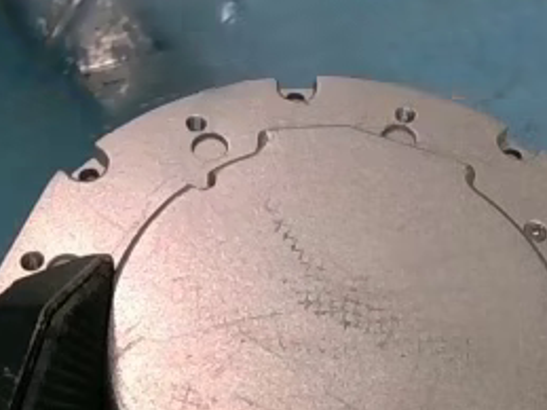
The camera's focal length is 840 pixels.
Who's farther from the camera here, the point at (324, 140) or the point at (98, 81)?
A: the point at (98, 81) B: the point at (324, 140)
A
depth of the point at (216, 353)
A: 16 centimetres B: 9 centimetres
B
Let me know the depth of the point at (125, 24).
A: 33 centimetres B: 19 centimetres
B
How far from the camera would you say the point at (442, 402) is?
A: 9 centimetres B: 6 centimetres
A
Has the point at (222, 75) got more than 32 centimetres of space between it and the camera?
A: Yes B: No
B
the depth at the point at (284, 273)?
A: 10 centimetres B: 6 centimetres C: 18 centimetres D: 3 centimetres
A
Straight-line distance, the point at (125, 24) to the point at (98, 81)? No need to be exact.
2 centimetres
